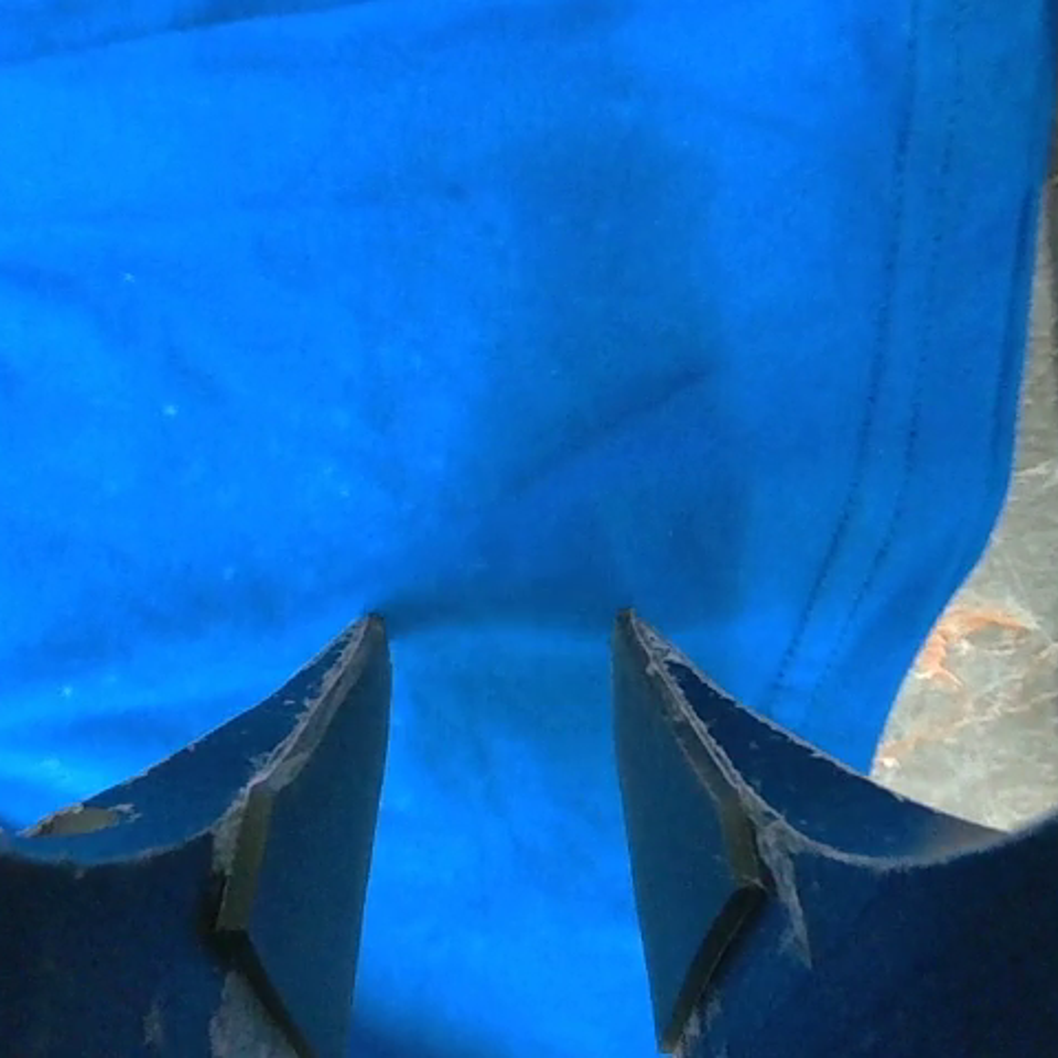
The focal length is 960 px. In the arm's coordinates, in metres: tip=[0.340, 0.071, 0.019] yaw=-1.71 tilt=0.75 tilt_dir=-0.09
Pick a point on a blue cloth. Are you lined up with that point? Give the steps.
Blue cloth: pixel (241, 331)
Spot straight below the gripper: (502, 625)
Offset right in the image ~ -0.042 m
Offset up in the image ~ 0.049 m
Image right, in the arm's axes = (cos(yaw), sin(yaw)) = (cos(-1.71), sin(-1.71)) = (-0.139, -0.990)
Image up, in the arm's axes = (-sin(yaw), cos(yaw)) = (0.990, -0.139)
Move = offset right * image right + offset up * image up = -0.042 * (-0.139, -0.990) + 0.049 * (0.990, -0.139) = (0.054, 0.035) m
New position = tip + move = (0.340, 0.071) + (0.054, 0.035) = (0.394, 0.106) m
Length of the move = sqrt(0.054**2 + 0.035**2) = 0.064 m
Lined up (within 0.02 m)? 0.064 >= 0.02, so no
